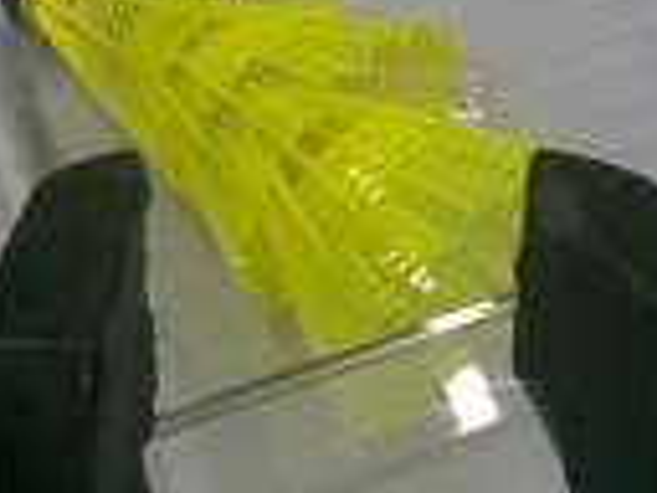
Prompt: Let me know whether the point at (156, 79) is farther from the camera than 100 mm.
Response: yes

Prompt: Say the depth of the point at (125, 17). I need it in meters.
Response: 0.220 m

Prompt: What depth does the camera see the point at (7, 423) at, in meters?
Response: 0.071 m

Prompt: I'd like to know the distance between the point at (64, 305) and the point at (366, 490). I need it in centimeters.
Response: 16.0 cm

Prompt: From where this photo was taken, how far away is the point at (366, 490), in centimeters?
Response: 22.6 cm

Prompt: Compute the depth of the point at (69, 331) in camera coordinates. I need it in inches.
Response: 2.8 in

